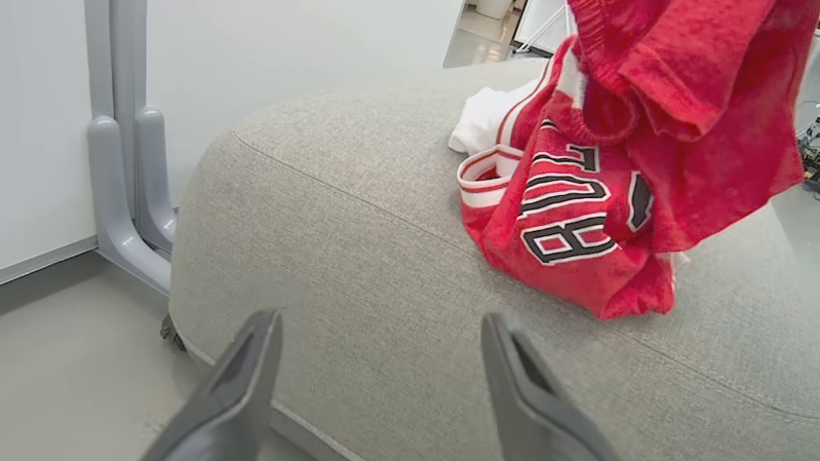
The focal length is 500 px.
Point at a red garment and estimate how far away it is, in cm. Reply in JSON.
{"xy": [659, 103], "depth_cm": 25.6}
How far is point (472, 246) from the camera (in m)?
0.349
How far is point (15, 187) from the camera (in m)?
0.538
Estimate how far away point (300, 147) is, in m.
0.406
